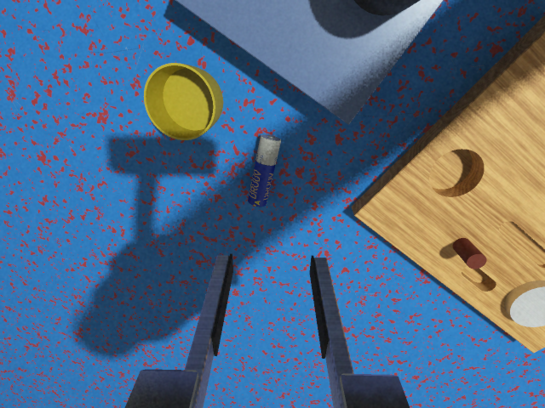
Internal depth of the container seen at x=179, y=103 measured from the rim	0.8 inches
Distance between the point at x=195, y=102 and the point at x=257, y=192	2.9 inches
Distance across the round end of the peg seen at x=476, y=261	0.5 inches
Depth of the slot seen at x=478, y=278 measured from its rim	0.4 inches
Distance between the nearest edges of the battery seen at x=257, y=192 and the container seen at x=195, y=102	1.2 inches
